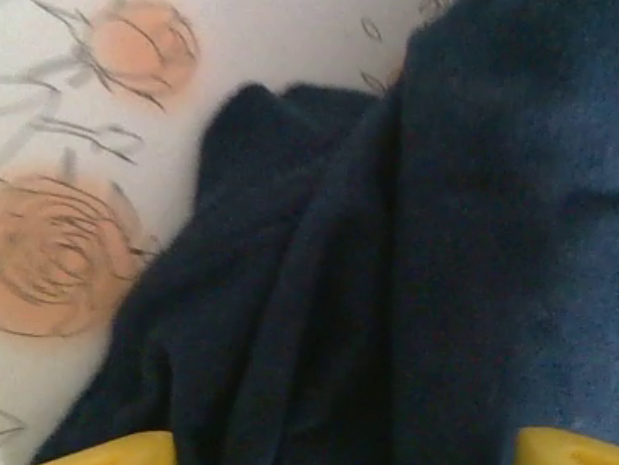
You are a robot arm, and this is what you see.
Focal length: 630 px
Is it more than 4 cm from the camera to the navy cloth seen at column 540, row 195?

yes

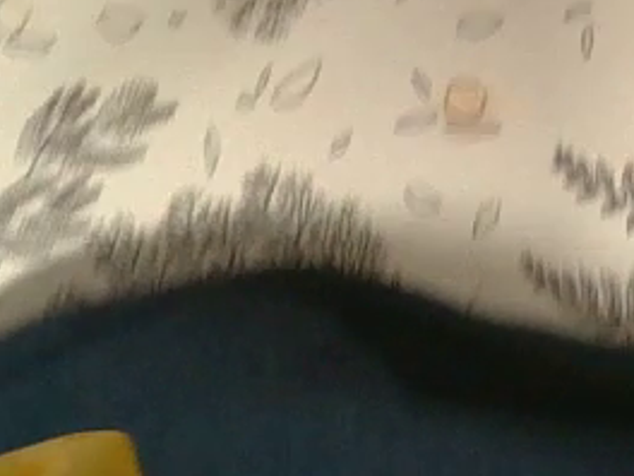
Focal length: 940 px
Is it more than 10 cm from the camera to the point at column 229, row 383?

yes

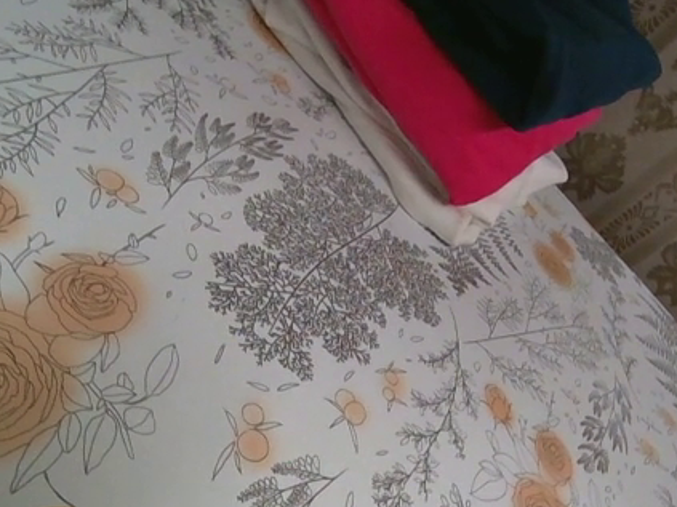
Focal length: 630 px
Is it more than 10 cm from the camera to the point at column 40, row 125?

yes

